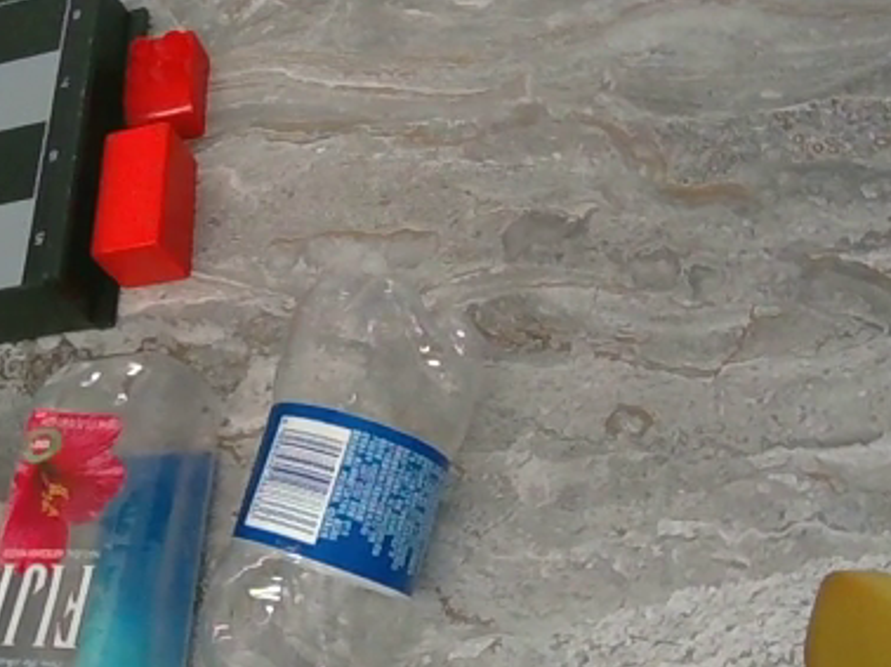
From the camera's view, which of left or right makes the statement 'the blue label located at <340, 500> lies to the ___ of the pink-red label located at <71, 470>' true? Right
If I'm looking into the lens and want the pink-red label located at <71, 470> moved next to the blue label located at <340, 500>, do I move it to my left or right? Left
